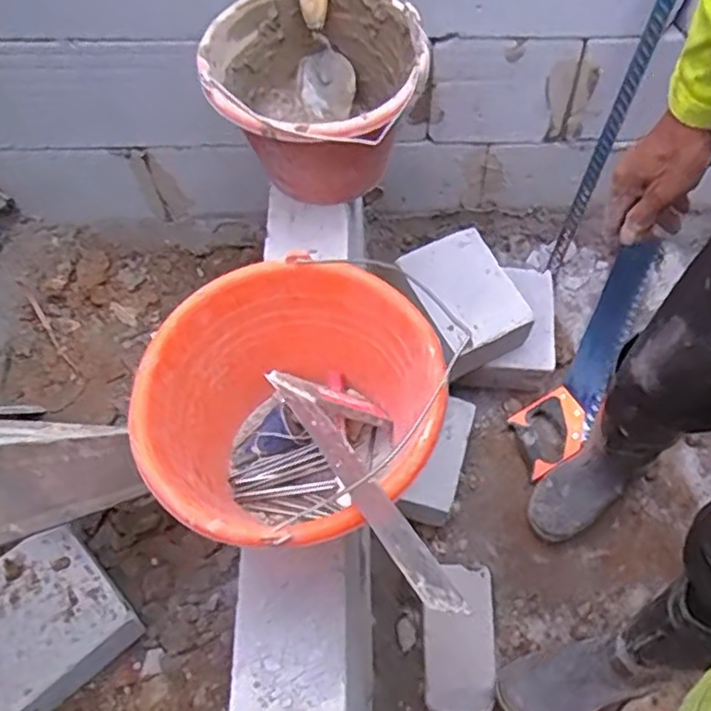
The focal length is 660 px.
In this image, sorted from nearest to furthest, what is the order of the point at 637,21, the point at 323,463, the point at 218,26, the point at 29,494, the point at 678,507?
1. the point at 29,494
2. the point at 323,463
3. the point at 218,26
4. the point at 637,21
5. the point at 678,507

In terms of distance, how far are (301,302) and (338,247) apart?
21.0 centimetres

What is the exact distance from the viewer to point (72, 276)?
52.97 inches

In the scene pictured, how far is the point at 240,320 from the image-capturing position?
605 millimetres

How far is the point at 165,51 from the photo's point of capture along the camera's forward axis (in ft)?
3.336

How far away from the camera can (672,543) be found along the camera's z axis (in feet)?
3.350

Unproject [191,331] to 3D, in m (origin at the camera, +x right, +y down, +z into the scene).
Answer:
(-0.139, -0.020, 0.573)

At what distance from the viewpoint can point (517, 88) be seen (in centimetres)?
103.9

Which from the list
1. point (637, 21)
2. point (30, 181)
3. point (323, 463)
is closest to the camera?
point (323, 463)

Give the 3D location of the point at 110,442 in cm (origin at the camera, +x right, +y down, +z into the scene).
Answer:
(-24.6, 8.8, 68.2)

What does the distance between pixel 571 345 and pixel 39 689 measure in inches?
39.44

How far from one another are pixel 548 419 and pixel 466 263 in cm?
31.4

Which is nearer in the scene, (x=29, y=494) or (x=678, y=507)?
(x=29, y=494)

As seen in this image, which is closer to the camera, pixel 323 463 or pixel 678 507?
pixel 323 463

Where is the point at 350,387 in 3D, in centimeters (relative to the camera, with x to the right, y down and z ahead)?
(-0.3, 3.3, 66.8)

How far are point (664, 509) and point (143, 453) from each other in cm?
88.7

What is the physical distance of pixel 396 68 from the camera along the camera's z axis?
2.593ft

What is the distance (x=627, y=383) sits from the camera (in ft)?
2.252

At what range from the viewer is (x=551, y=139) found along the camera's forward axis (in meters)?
1.125

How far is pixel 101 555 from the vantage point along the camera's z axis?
3.568 ft

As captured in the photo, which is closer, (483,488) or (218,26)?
(218,26)

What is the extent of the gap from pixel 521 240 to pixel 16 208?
98.6 cm

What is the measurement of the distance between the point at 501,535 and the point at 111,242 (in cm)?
95.7
